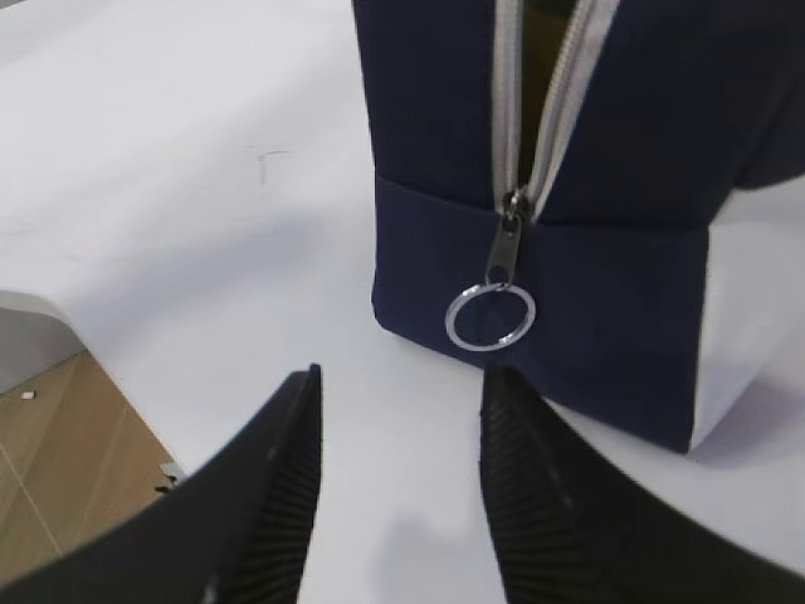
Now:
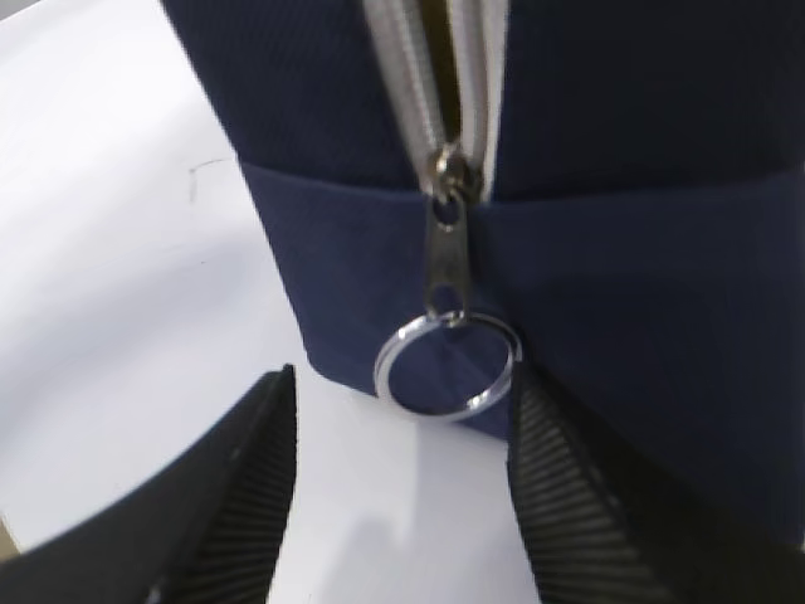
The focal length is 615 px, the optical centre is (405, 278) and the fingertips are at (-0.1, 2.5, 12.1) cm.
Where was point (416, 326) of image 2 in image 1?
[476, 289]
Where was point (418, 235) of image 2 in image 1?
[487, 236]
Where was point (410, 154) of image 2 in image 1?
[494, 189]
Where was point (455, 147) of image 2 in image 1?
[523, 190]
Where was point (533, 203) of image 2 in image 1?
[562, 226]
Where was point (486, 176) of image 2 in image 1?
[537, 208]
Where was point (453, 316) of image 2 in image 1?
[500, 285]
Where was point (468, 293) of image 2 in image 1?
[513, 273]
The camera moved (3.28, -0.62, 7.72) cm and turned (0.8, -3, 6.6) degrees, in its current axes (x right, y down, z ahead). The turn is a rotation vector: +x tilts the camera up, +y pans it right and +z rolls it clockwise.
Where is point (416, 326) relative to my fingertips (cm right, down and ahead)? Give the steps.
In image 1: (476, 289)
Lens distortion: small
With the camera's turn undone = (476, 289) rotated by (-0.8, 3, -6.6) degrees = (510, 288)
Disparity in x = 510 - 416 = 94 px
Pixels from centre = 510 - 405 = 105 px
Depth = (focal length * move right - pixels from centre * move ahead) / disparity = (615 * 3.28 - 105 * 7.72) / 94 = (2017.2 - 810.6) / 94 = 1206.6 / 94 = 12.8 cm
Right of the camera = (x - centre x) * depth / focal length = (416 - 405) * 12.8 / 615 = 0.2 cm
Down from the camera = (y - centre y) * depth / focal length = (326 - 278) * 12.8 / 615 = 1.0 cm
Offset = (right, down, depth) - fingertips = (0.2, 1.0, 12.8) - (-0.1, 2.5, 12.1) = (0.3, -1.5, 0.7) cm
Would the fingertips close on that exact spot? maybe
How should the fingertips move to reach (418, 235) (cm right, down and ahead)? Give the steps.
In image 1: (487, 236)
Lens distortion: small
With the camera's turn undone = (487, 236) rotated by (-0.8, 3, -6.6) degrees = (515, 233)
Disparity in x = 515 - 418 = 97 px
Pixels from centre = 515 - 405 = 110 px
Depth = (focal length * move right - pixels from centre * move ahead) / disparity = (615 * 3.28 - 110 * 7.72) / 97 = (2017.2 - 849.2) / 97 = 1168 / 97 = 12.0 cm
Right of the camera = (x - centre x) * depth / focal length = (418 - 405) * 12.0 / 615 = 0.3 cm
Down from the camera = (y - centre y) * depth / focal length = (235 - 278) * 12.0 / 615 = -0.8 cm
Offset = (right, down, depth) - fingertips = (0.3, -0.8, 12.0) - (-0.1, 2.5, 12.1) = (0.4, -3.3, -0.1) cm
Would the fingertips close on that exact spot? no
